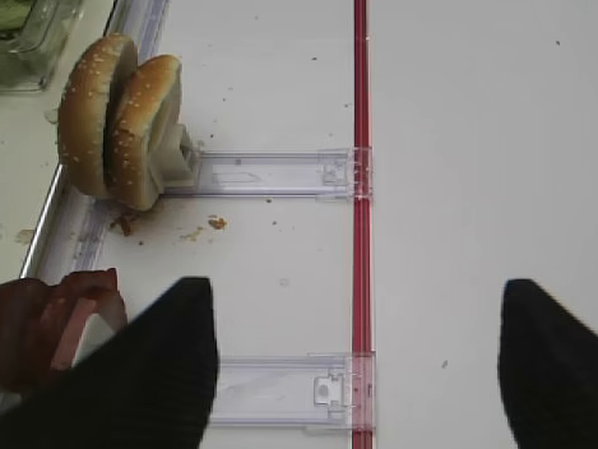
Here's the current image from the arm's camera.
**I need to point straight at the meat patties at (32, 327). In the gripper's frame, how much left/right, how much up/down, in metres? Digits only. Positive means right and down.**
[-0.150, 0.107]

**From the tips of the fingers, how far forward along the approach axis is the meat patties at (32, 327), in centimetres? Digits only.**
14.3

